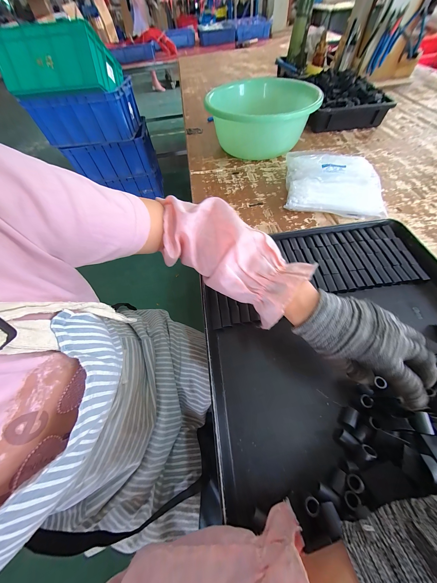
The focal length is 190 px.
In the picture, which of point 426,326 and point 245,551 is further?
point 426,326

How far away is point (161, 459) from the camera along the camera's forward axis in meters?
0.32

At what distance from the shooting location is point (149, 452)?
0.31 meters

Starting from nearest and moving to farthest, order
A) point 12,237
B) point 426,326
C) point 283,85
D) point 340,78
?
point 12,237 < point 426,326 < point 283,85 < point 340,78

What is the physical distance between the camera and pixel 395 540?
111 mm

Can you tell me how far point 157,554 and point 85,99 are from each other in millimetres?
1880

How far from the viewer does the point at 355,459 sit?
8.11 inches

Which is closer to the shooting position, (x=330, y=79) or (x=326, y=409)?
(x=326, y=409)

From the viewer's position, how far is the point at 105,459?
259 mm

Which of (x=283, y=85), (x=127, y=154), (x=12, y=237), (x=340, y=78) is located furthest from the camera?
(x=127, y=154)

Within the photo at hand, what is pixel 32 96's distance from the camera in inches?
46.30

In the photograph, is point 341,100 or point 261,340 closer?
point 261,340

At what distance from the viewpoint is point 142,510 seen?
303 mm

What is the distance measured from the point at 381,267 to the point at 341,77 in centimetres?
81.7

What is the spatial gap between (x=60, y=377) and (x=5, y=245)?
0.11 m

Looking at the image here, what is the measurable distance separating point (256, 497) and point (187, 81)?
169.0 centimetres

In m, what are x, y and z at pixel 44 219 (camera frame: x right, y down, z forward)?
(-0.132, -0.054, 0.145)

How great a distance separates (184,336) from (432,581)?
366mm

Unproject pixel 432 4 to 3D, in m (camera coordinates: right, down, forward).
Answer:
(0.798, -1.073, 0.714)

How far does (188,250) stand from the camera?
0.24 m

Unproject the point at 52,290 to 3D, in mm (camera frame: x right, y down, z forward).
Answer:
(-153, -1, 176)

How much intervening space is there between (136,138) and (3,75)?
0.71m

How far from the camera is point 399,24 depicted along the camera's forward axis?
2.432ft
